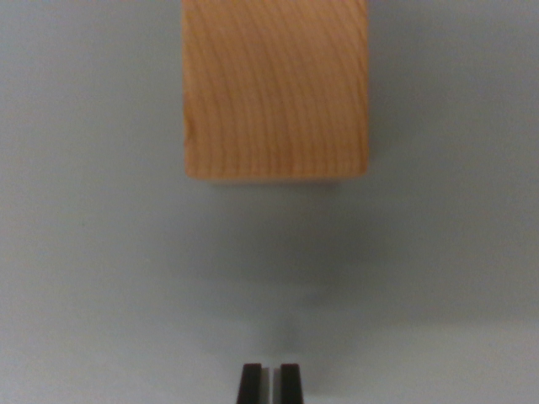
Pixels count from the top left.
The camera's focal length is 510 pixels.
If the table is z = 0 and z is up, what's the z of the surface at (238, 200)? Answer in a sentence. Measured up from the table, the surface at (238, 200) is at 0 millimetres.
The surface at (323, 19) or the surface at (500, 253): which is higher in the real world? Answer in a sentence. Of the surface at (323, 19) and the surface at (500, 253), the surface at (323, 19) is higher.
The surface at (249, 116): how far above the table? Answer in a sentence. Relative to the table, the height of the surface at (249, 116) is 44 millimetres.
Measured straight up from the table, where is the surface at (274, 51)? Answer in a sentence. Measured up from the table, the surface at (274, 51) is at 45 millimetres.
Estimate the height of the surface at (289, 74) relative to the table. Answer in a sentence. Relative to the table, the height of the surface at (289, 74) is 45 millimetres.
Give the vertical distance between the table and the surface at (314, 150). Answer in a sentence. Relative to the table, the height of the surface at (314, 150) is 44 millimetres.
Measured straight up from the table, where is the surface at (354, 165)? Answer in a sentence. The surface at (354, 165) is 44 millimetres above the table.
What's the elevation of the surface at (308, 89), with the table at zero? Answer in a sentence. Measured up from the table, the surface at (308, 89) is at 45 millimetres.
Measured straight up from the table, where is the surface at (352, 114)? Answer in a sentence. Measured up from the table, the surface at (352, 114) is at 45 millimetres.
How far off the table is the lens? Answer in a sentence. The lens's height over the table is 165 millimetres.
